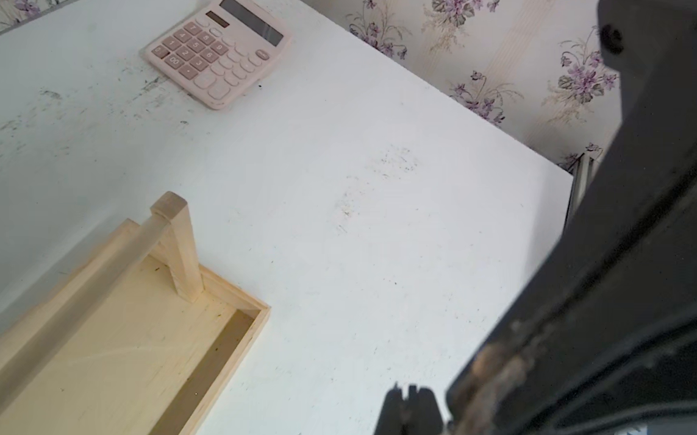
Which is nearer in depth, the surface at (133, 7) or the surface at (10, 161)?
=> surface at (10, 161)
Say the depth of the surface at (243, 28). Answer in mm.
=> 559
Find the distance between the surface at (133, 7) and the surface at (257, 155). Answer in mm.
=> 268
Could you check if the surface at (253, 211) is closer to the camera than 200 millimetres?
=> no
